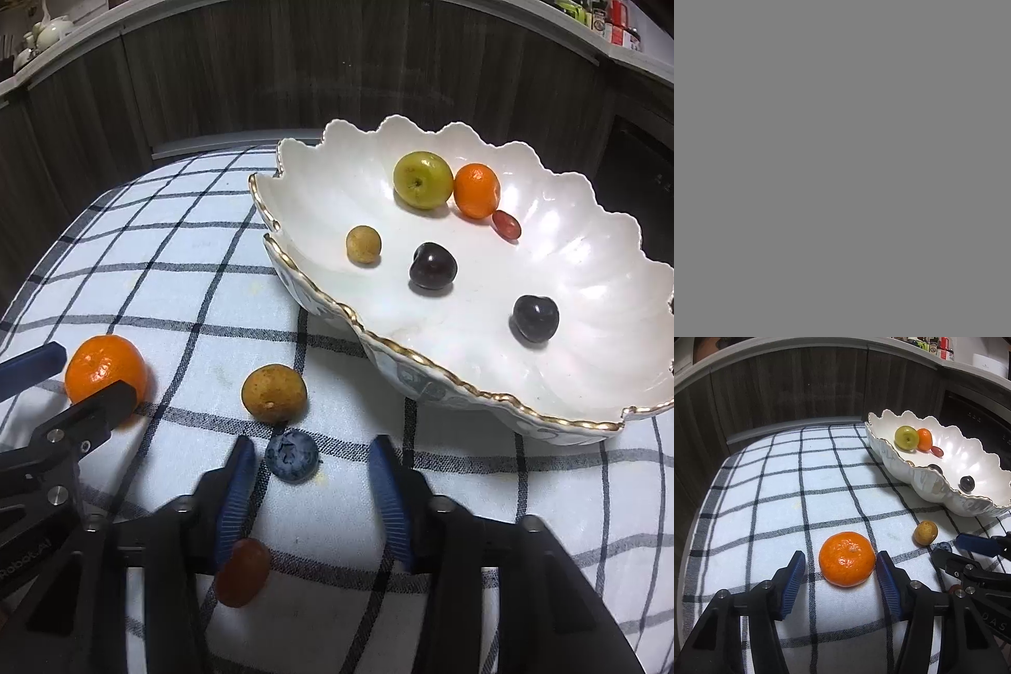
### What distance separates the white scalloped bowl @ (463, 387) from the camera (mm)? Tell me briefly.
Somewhere near 78 millimeters.

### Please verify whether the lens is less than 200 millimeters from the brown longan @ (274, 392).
yes

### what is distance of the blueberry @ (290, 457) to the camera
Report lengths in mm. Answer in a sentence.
It's 115 millimeters away.

